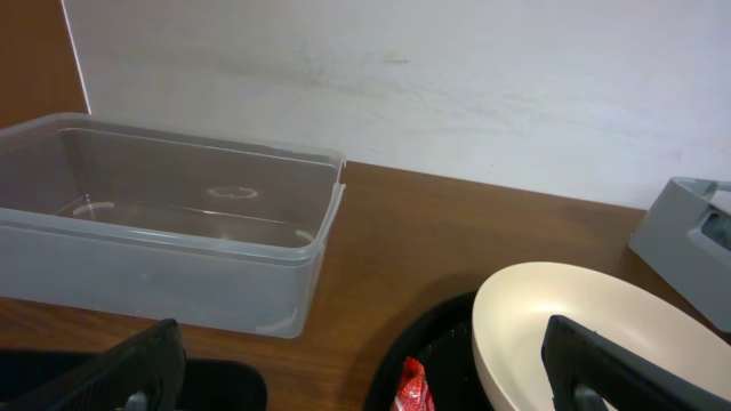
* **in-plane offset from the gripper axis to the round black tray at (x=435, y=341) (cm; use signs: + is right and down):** (5.8, 16.5)
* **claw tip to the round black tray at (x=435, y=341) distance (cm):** 23.5
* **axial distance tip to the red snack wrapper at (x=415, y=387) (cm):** 9.4
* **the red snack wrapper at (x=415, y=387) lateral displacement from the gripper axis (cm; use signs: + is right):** 3.2
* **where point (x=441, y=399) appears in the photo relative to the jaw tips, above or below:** below
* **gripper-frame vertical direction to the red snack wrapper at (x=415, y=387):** down
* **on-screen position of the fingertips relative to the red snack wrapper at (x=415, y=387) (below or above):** above
